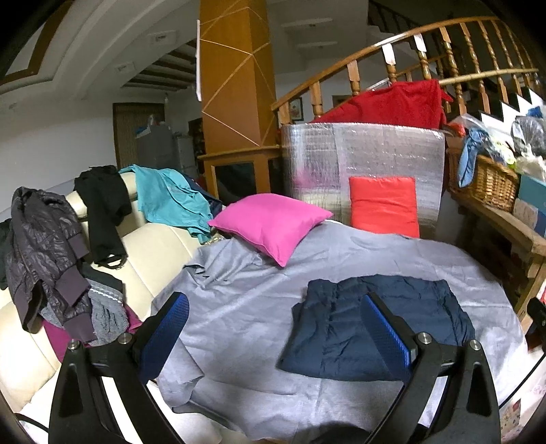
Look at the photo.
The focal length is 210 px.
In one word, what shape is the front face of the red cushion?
Square
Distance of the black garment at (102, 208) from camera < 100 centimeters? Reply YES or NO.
YES.
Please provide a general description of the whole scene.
The photo shows a room with a grey sheet spread out in the middle, on which a dark blue cloth item and a pink pillow rest. Several garments are draped over a cream-coloured sofa on the left, and a wooden railing with a red cloth hanging over it rises at the back. Dark gripper parts are visible along the bottom edge.
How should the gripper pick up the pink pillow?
It should pinch the pillow gently by one corner or edge and lift it slowly.
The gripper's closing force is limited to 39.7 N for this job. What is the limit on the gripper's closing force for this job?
The closing force is limited to 39.7 N.
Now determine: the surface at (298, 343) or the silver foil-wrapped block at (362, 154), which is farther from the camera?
The silver foil-wrapped block at (362, 154).
